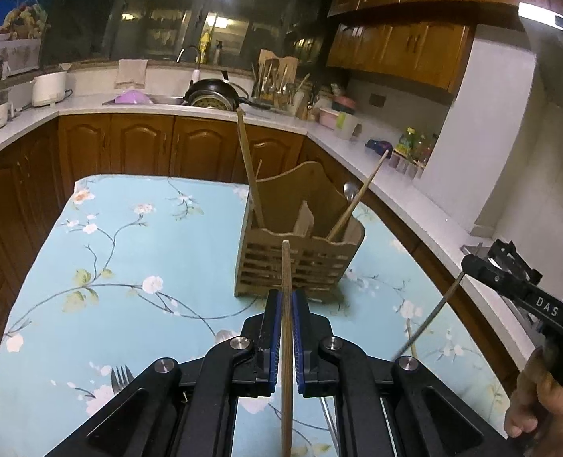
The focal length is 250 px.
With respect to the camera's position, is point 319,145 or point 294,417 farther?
point 319,145

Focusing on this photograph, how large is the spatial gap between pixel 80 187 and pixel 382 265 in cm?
68.9

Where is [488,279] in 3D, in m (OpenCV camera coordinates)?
(0.171, 0.041, 0.146)

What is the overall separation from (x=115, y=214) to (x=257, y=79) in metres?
1.332

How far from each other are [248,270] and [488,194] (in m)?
0.849

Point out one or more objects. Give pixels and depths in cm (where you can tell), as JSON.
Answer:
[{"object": "slotted wooden utensil holder", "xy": [300, 251], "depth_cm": 29.2}, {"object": "curved metal handle", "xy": [427, 323]}, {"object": "blue flowered tablecloth", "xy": [116, 251], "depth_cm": 31.7}, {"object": "fork", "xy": [122, 377], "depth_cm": 18.0}, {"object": "wooden chopstick", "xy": [286, 371]}]

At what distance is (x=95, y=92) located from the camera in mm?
1154

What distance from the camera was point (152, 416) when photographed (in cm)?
4.0

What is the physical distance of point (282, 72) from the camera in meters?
1.348

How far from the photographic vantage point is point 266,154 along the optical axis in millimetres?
1305

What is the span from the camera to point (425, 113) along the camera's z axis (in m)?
1.115

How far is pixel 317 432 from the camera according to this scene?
192mm

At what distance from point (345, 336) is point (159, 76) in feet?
5.814

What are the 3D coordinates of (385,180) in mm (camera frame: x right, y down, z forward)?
(389, -181, 859)

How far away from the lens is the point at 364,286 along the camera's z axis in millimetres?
412

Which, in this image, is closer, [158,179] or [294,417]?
[294,417]

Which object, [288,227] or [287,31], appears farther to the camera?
[287,31]

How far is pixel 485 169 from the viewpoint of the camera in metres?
0.636
